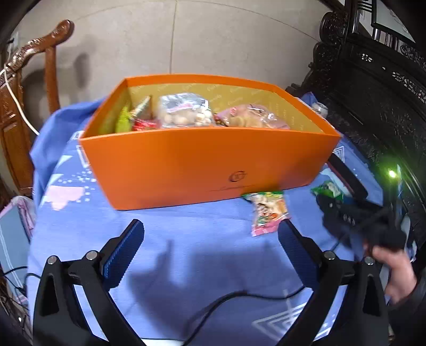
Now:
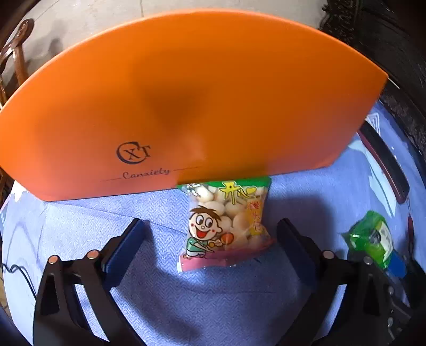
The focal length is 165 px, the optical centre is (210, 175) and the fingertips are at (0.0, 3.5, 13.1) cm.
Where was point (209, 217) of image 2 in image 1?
[263, 207]
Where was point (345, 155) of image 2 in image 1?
[318, 178]
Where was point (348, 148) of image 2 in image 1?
[320, 174]
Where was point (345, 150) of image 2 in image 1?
[318, 175]
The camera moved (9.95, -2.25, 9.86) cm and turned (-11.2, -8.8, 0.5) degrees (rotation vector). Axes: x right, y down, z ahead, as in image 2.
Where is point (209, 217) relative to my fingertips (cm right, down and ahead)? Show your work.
Same point in image 1: (263, 207)
Lens distortion: small
Corrected for the turn = (263, 207) rotated by (11.2, 8.8, -0.5) degrees = (292, 175)
Parallax in x = 292 - 209 = 83 px
Pixels from centre = 292 - 210 = 82 px
Depth = (focal length * move right - pixels from centre * move ahead) / parallax = (165 * 9.95 - 82 * 9.86) / 83 = (1641.75 - 808.52) / 83 = 833.23 / 83 = 10.0 cm
Right of the camera = (x - centre x) * depth / focal length = (209 - 210) * 10.0 / 165 = -0.1 cm
Down from the camera = (y - centre y) * depth / focal length = (217 - 175) * 10.0 / 165 = 2.5 cm
From the fingertips = (right, down, depth) - fingertips = (-0.1, 2.5, 10.0) - (0.0, 3.5, 13.1) = (-0.1, -1.0, -3.1) cm
Would closing now pinch that exact spot? maybe
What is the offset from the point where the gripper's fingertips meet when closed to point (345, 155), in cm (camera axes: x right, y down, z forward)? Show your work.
Same point in image 1: (318, 178)
Lens distortion: too large to triangulate
Depth by eye: about 13.6 cm
Right of the camera: about 15.0 cm
Down from the camera: about -2.2 cm
From the fingertips = (right, down, depth) - fingertips = (15.0, -2.2, 13.6) - (0.0, 3.5, 13.1) = (15.0, -5.7, 0.5) cm
Would closing now pinch that exact spot? no
